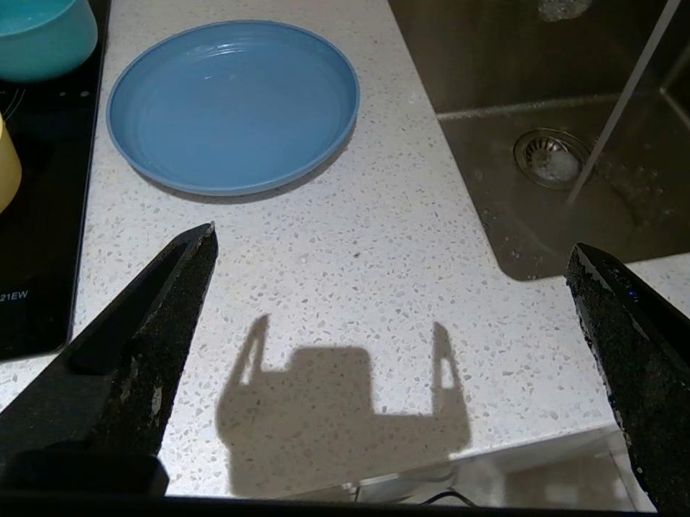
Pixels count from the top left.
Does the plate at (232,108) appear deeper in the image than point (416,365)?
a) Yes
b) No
a)
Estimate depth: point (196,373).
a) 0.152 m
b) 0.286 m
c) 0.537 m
b)
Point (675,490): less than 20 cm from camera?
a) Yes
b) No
a)
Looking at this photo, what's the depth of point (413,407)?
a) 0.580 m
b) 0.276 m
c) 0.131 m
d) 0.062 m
b)
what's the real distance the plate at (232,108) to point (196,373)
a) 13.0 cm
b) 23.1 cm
b)
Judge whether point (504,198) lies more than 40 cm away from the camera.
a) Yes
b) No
a)
